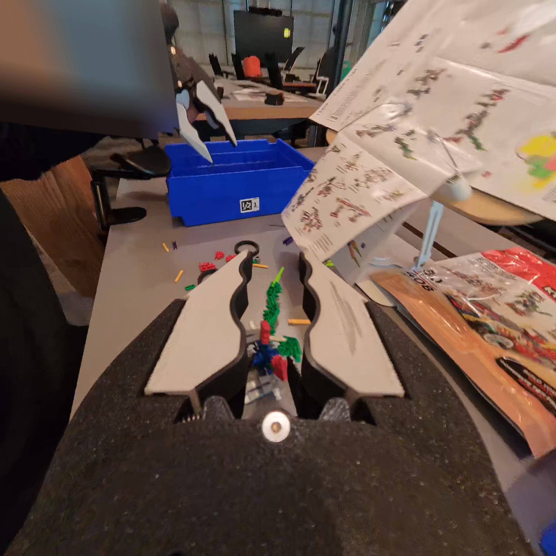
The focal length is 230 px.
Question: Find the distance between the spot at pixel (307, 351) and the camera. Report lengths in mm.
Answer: The spot at pixel (307, 351) sits about 74 mm away.

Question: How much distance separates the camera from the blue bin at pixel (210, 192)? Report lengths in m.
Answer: Roughly 0.435 m from the viewpoint.

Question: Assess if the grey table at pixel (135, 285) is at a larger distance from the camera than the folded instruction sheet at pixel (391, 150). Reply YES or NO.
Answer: YES

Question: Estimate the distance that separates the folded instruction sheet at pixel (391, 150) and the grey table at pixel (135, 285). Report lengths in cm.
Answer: Close to 39.5 cm.

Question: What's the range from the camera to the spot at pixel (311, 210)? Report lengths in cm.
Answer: About 31.3 cm.

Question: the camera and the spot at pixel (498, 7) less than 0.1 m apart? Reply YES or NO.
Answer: NO

